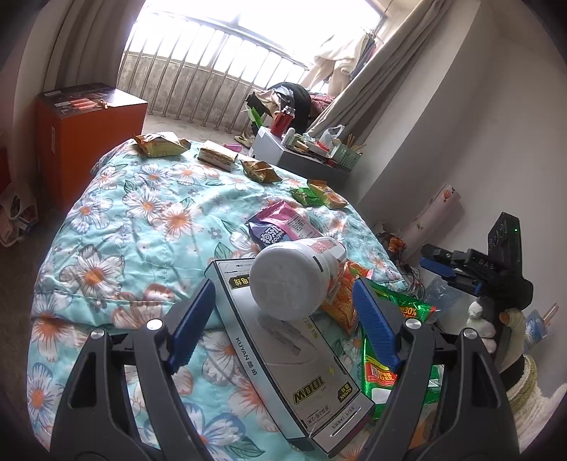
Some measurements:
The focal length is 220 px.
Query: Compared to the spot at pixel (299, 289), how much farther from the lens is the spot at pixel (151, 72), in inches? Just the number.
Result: 46.9
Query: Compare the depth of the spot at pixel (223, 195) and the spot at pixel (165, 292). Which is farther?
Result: spot at pixel (223, 195)
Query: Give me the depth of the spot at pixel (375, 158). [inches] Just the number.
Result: 52.7
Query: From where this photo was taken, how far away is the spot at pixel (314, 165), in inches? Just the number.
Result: 46.2
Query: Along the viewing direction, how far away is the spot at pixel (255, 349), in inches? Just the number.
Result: 6.0
